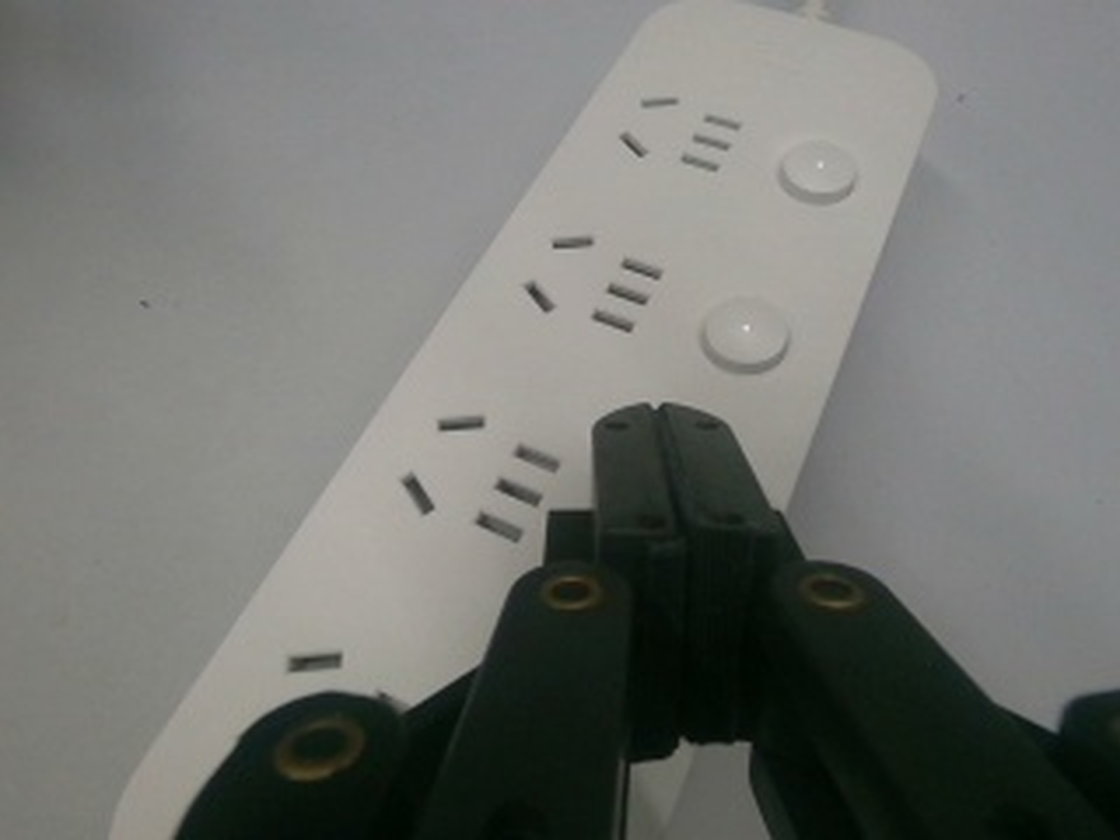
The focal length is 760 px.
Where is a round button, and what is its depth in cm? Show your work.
Location: (747, 330)
Edge pixels: (701, 336), (789, 336)
Span in the image = 789 - 701 = 88 px
Physical span ~ 1.5 cm
Depth = focal length * physical span / span in the image = 760 * 1.5 / 88 = 13.0 cm
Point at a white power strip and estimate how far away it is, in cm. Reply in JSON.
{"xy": [663, 288], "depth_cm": 13.9}
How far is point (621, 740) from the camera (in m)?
0.055
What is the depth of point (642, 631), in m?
0.074
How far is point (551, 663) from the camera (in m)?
0.062
